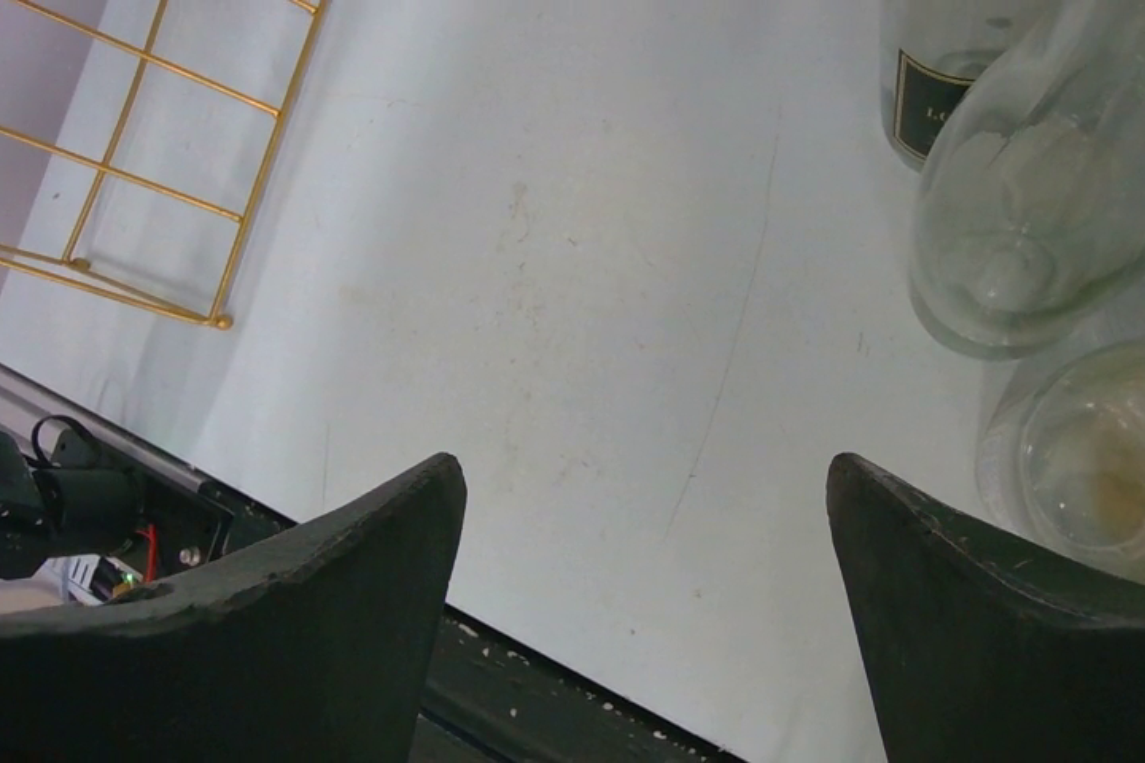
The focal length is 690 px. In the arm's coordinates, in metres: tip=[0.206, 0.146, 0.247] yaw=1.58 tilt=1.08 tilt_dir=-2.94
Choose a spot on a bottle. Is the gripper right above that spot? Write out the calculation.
Bottle: pixel (1077, 158)
Where the gripper would land: (798, 479)
Error right in the image ~ 0.104 m
Error up in the image ~ 0.082 m
Image right, in the arm's axes = (cos(yaw), sin(yaw)) = (cos(1.58), sin(1.58)) = (-0.009, 1.000)
Image up, in the arm's axes = (-sin(yaw), cos(yaw)) = (-1.000, -0.009)
Move = error right * image right + error up * image up = 0.104 * (-0.009, 1.000) + 0.082 * (-1.000, -0.009) = (-0.083, 0.103) m
Target = tip + move = (0.206, 0.146) + (-0.083, 0.103) = (0.123, 0.249) m
Distance to move = sqrt((-0.083)**2 + 0.103**2) = 0.132 m
Lined up (within 0.02 m)? 0.132 >= 0.02, so no
